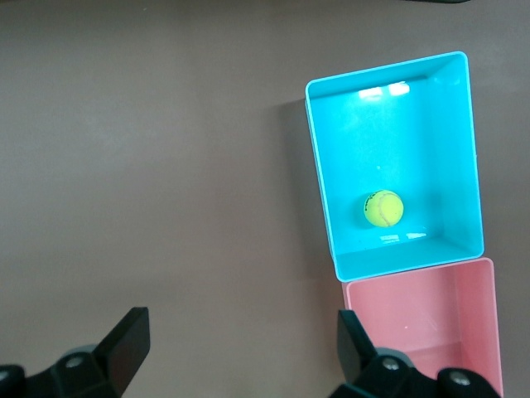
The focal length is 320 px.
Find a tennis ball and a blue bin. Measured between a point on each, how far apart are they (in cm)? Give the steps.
Tennis ball: at (383, 207), depth ~ 54.2 cm
Blue bin: at (397, 140), depth ~ 58.4 cm
Offset across the image ~ 12.9 cm
Depth offset = 58.4 - 54.2 = 4.2 cm
Distance = sqrt(offset across the image**2 + depth offset**2) = sqrt(12.9**2 + 4.2**2) = 13.6 cm
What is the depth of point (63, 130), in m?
0.583
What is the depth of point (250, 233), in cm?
61.2
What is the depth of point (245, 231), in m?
0.611
